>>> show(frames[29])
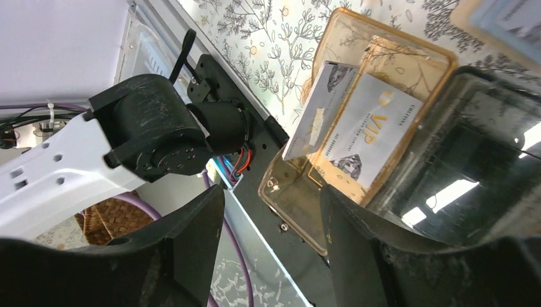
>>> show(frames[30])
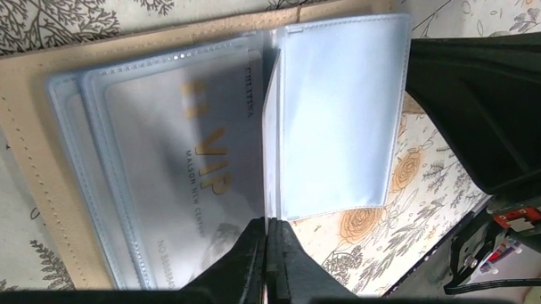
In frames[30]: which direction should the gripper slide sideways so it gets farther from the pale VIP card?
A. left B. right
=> B
